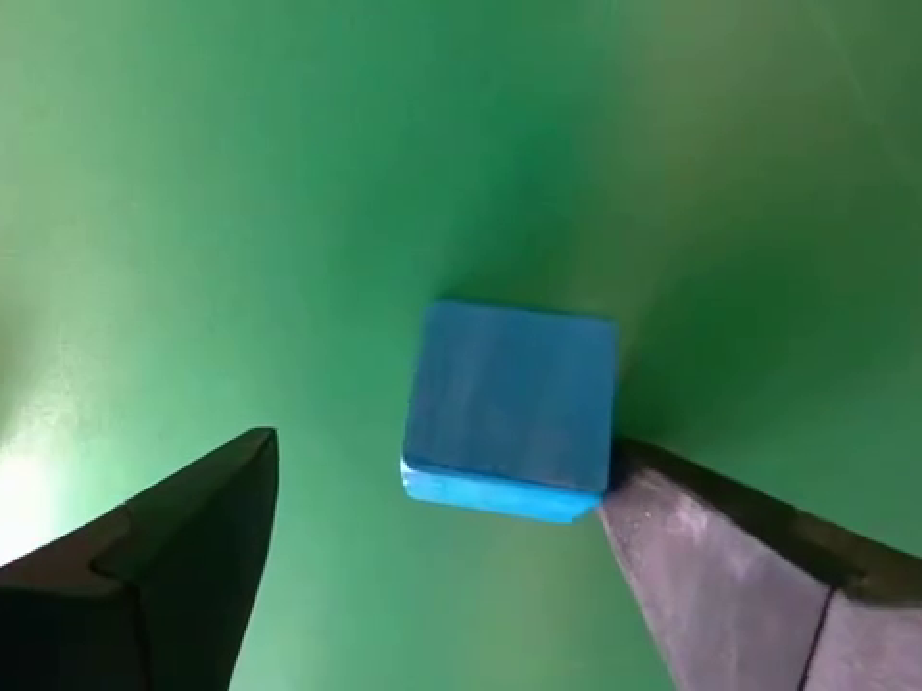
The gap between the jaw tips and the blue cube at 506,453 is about 25 mm.
